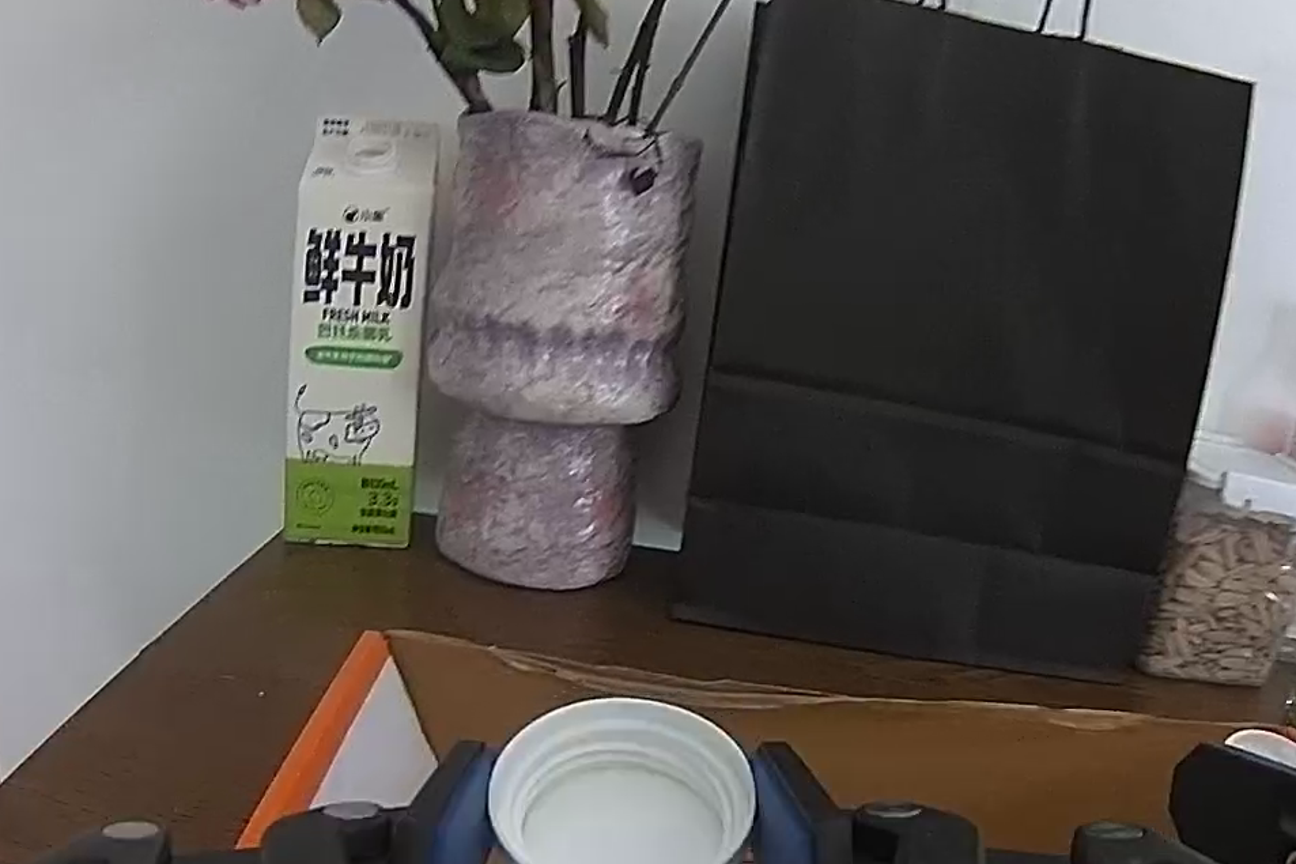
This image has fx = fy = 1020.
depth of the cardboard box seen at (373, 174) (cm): 50.0
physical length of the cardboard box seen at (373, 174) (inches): 9.2
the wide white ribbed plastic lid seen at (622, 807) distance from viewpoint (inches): 5.5
